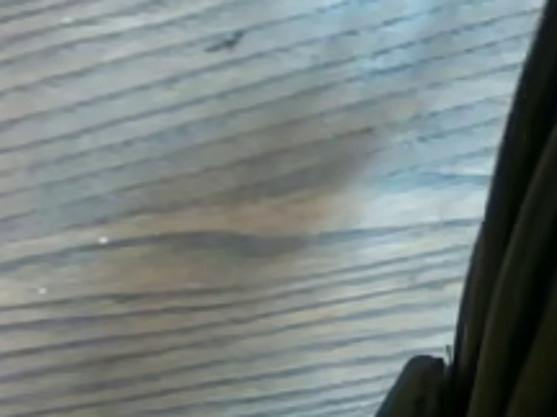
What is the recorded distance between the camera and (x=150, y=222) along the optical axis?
23.9 cm

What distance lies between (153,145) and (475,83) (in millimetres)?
89

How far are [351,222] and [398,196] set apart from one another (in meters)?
0.015

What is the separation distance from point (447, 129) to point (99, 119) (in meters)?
0.093

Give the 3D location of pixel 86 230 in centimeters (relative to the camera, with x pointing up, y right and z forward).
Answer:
(-0.5, -4.8, 23.9)

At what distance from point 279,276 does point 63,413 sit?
6.4 cm

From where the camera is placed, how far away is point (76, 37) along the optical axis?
234 millimetres

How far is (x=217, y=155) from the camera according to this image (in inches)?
9.29

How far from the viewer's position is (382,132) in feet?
0.767

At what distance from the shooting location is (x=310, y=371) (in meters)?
0.242

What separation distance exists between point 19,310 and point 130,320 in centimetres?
2.7

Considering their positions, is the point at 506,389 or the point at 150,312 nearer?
the point at 506,389

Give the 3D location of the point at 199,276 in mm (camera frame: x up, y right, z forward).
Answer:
(-18, -19, 240)

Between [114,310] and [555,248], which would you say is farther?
[114,310]

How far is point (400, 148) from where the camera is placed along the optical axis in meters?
0.234

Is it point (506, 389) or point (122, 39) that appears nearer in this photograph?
point (506, 389)

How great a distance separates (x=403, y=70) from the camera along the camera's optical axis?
23.2 centimetres

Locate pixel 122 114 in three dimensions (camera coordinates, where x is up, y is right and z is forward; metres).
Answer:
(0.025, -0.040, 0.236)

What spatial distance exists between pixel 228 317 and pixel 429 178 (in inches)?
2.59

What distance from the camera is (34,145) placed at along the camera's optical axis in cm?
23.7

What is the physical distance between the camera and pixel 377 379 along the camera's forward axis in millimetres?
241
